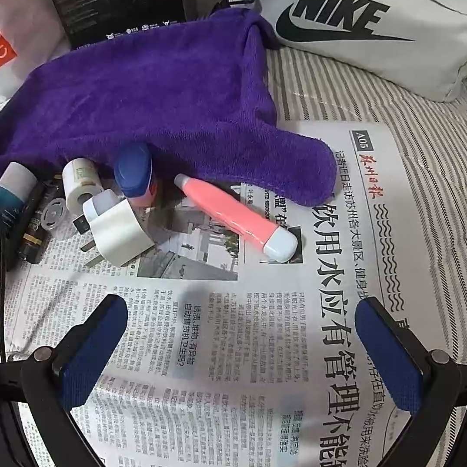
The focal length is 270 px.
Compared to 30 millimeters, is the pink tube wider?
no
